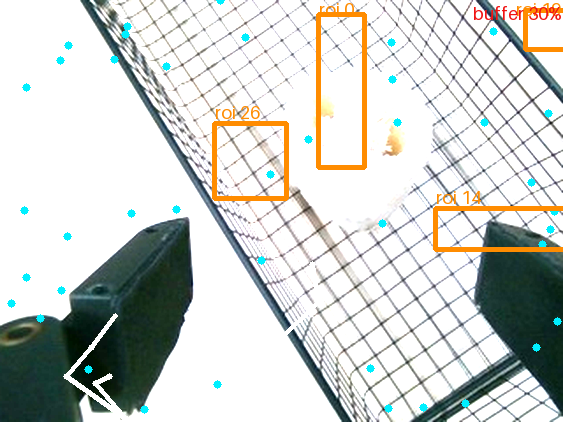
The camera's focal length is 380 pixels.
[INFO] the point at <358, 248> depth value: 22.6 cm.
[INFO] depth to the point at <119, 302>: 6.4 cm.
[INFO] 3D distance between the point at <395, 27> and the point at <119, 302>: 24.0 cm.
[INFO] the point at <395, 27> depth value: 23.9 cm.
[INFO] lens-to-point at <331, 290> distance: 22.3 cm.
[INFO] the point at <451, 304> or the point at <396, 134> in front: The point at <396, 134>.
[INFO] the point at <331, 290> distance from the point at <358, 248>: 2.9 cm.
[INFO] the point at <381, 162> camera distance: 14.8 cm.
